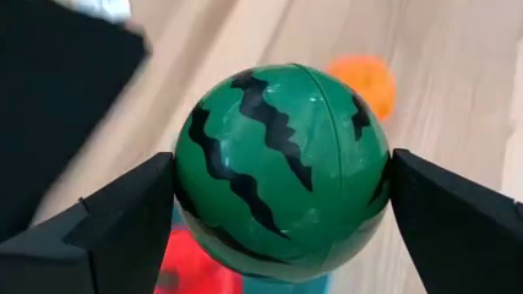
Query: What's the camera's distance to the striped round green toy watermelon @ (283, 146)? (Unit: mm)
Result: about 88 millimeters
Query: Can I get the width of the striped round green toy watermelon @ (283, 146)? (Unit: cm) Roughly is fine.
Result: about 5 centimeters
